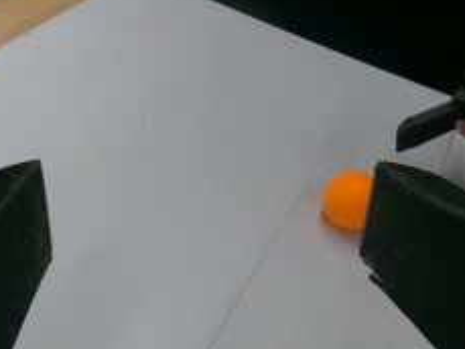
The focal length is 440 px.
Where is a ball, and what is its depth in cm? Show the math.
Pixel: (346, 199)
Edges: (338, 230), (352, 171)
Apparent span = √((352 − 338)² + (230 − 171)²) = 61 px
Physical span ≈ 4.2 cm
Distance from the camera = focal length × physical span / apparent span = 440 × 4.2 / 61 = 30.3 cm
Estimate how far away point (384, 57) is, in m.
0.854
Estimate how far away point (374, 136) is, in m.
0.398
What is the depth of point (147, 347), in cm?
24.4
